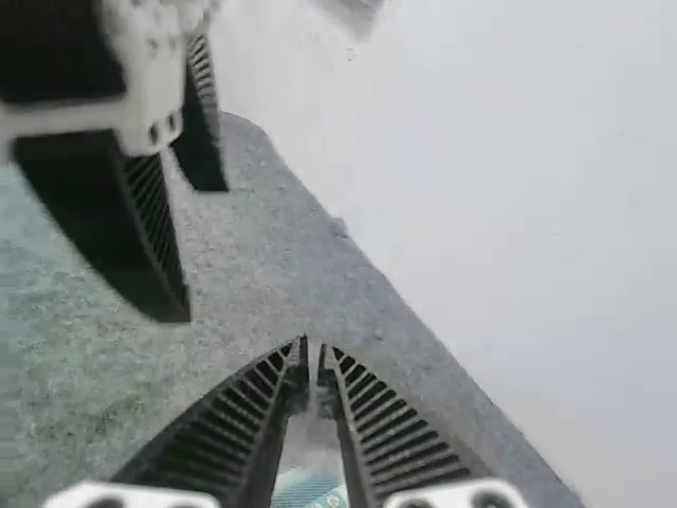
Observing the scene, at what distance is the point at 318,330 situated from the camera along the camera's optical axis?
17.82 inches

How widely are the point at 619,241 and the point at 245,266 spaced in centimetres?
35.7

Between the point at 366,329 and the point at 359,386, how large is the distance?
387mm

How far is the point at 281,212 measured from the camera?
1.953 ft

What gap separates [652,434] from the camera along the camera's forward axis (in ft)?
1.42

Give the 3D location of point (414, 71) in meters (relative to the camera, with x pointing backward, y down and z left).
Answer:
(-0.591, -0.226, -0.081)

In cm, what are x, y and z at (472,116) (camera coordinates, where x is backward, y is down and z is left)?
(-54.1, -15.6, -14.0)

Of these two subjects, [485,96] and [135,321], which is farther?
[485,96]

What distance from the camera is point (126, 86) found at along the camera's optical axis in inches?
3.71

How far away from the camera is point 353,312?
1.665 feet

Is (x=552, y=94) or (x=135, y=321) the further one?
(x=552, y=94)

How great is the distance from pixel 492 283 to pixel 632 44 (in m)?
0.26

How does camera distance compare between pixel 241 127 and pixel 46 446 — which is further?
pixel 241 127

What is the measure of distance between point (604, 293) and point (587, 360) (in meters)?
0.07

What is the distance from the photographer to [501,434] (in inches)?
18.91

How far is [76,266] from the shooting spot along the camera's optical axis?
36.2cm

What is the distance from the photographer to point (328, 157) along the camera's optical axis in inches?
26.68

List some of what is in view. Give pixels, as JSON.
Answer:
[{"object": "pouch", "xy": [312, 393]}]
